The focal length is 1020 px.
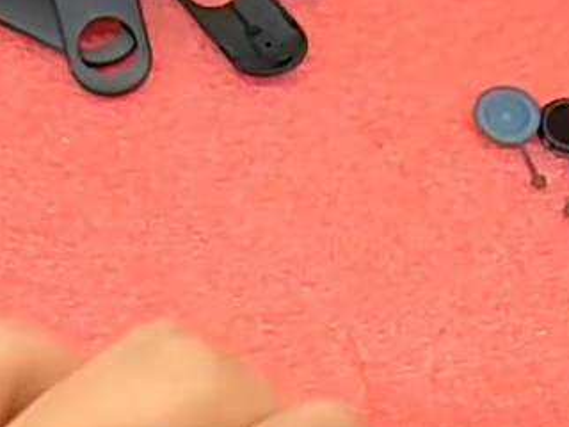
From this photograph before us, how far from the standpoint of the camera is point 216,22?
0.178 metres

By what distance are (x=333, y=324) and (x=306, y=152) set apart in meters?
0.030

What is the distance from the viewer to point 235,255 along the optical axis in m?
0.162

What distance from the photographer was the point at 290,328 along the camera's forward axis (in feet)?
0.517

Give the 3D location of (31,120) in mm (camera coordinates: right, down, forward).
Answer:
(-43, -16, 171)

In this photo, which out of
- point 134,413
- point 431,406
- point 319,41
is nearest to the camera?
point 134,413

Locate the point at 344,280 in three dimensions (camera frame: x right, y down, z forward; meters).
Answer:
(0.009, 0.011, 0.161)

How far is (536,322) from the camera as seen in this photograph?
15.9 cm

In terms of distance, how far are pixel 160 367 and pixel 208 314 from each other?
5.4cm

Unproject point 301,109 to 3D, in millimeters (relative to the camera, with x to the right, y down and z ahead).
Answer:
(3, -18, 173)

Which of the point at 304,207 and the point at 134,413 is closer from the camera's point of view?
the point at 134,413

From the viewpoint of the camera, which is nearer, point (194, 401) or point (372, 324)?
point (194, 401)

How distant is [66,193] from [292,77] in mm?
43

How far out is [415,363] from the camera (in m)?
0.156

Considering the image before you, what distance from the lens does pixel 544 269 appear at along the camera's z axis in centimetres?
16.3

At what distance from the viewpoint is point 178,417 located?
0.104 meters

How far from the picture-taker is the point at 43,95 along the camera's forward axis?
0.173 metres

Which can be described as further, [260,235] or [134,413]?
[260,235]

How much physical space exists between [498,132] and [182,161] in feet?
0.174

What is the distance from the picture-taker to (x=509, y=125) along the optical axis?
17.1 centimetres

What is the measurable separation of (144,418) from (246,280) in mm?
59

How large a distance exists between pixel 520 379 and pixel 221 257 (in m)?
0.050

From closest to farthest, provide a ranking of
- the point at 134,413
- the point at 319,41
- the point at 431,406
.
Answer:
the point at 134,413
the point at 431,406
the point at 319,41
